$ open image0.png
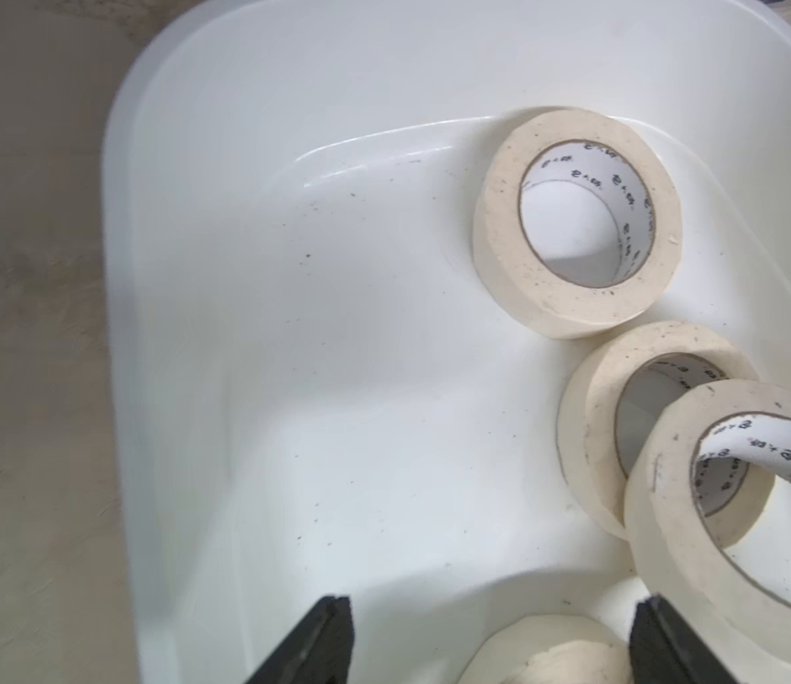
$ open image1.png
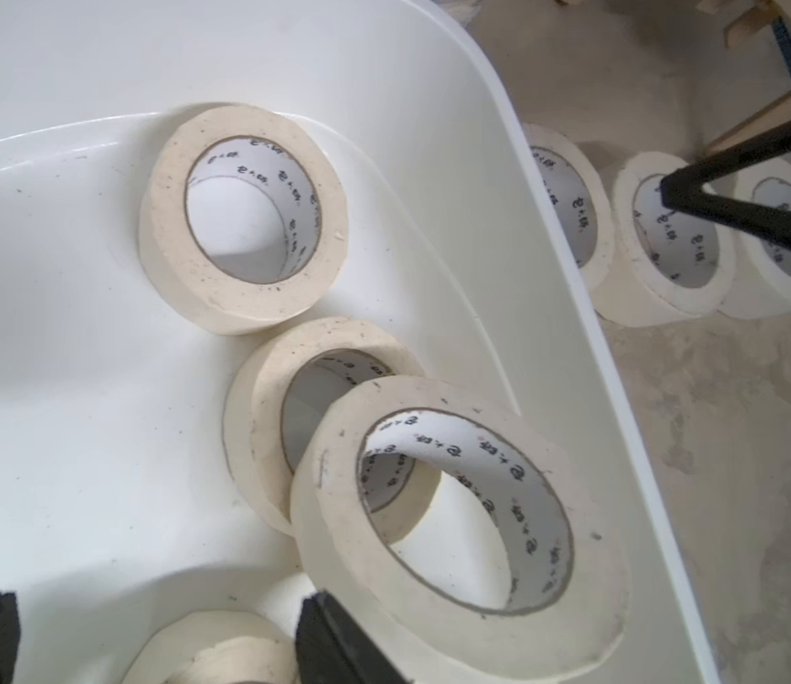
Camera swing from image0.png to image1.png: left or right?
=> Right.
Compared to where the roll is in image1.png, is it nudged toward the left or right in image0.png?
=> Right.
